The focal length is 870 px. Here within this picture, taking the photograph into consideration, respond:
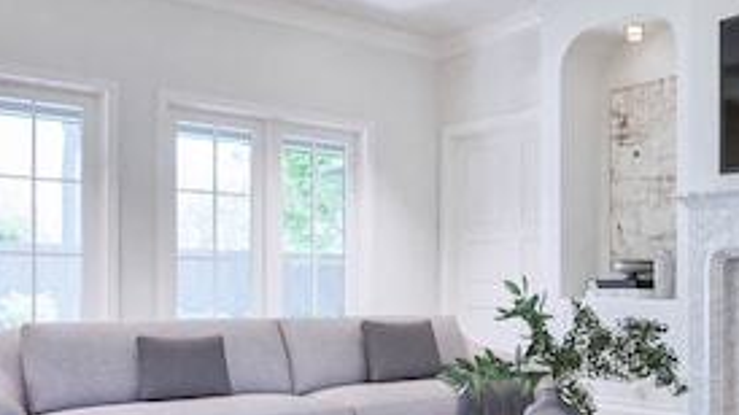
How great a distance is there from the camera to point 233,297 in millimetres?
6053

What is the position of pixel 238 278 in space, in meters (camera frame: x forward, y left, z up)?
(6.09, 0.87, -0.50)

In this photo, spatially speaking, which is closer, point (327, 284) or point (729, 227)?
point (729, 227)

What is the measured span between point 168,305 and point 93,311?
0.44 metres

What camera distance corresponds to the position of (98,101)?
5607 millimetres

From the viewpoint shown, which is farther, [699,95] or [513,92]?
[513,92]

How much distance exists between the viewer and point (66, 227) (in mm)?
5463

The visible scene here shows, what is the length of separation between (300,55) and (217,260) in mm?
1573

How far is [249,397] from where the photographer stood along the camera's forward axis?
4.07 metres

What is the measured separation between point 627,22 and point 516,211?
1.66m

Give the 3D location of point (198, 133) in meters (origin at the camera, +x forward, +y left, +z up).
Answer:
(6.03, 1.10, 0.48)

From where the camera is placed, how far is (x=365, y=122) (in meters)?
6.64

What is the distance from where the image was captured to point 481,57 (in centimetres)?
668

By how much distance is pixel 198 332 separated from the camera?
430 centimetres

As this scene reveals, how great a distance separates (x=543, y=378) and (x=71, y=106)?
12.2 ft

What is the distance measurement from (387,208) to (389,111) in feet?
2.47

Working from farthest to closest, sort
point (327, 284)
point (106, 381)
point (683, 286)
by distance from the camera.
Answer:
point (327, 284), point (683, 286), point (106, 381)

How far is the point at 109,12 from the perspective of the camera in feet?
18.4

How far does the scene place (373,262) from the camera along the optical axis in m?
6.60

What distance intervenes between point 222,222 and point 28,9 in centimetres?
170

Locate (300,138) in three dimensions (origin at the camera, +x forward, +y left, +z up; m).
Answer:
(6.44, 0.47, 0.49)

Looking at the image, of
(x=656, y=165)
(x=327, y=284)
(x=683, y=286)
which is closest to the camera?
(x=683, y=286)

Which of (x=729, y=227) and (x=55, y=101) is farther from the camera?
(x=55, y=101)
